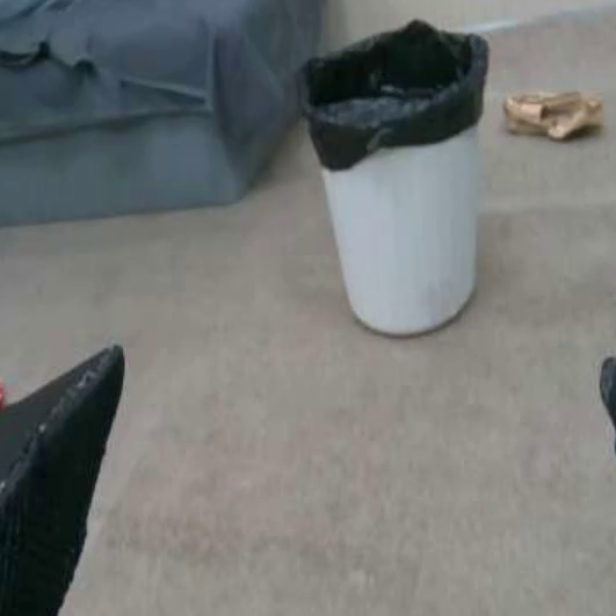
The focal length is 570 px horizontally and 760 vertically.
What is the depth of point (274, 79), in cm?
114.4
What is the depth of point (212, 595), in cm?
62.9
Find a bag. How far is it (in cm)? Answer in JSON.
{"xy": [434, 70], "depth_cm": 81.6}
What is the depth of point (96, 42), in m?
1.14
